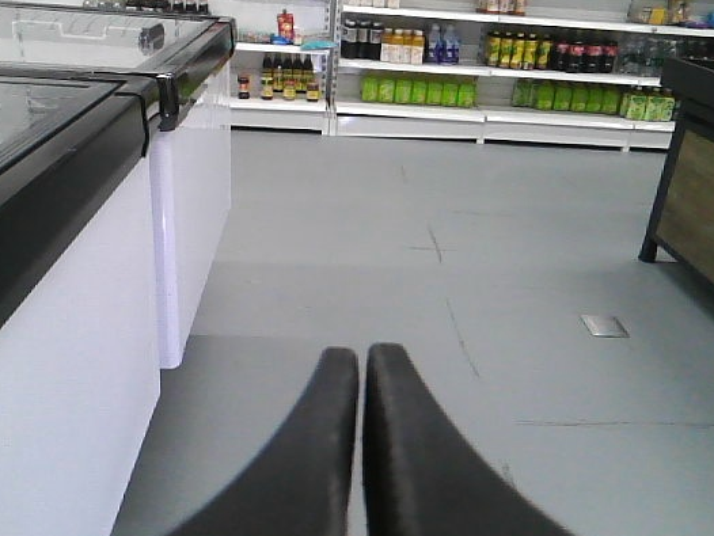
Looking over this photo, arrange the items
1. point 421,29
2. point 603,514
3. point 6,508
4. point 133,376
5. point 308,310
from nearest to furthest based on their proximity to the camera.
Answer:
point 6,508, point 133,376, point 603,514, point 308,310, point 421,29

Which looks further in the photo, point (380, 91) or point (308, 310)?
point (380, 91)

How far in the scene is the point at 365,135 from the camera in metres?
3.957

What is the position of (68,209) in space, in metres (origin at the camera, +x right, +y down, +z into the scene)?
(-0.259, -0.053, 0.605)

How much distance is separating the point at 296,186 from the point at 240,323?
48.59 inches

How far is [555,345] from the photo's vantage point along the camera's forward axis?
77.77 inches

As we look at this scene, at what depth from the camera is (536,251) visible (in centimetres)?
258.6

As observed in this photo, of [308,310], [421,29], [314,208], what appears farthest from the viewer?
[421,29]

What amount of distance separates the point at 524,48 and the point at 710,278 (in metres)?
2.201

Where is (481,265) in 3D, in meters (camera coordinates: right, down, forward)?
(0.452, -0.010, 2.435)

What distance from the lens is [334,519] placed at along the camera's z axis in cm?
6.9

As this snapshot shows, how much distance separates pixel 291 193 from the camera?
9.839 feet

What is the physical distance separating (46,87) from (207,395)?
0.978 metres

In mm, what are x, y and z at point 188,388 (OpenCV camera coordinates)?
(-417, 296, 1683)

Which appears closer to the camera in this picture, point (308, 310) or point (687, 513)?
point (687, 513)

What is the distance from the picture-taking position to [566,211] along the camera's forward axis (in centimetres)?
303.5

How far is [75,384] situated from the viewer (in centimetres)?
68.7

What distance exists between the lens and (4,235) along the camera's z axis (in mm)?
479

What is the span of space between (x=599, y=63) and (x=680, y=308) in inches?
89.51

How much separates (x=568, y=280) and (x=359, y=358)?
7.827 ft

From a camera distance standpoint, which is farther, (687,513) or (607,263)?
(607,263)

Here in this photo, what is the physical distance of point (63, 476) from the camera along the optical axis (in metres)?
0.673

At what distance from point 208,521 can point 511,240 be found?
2681 millimetres
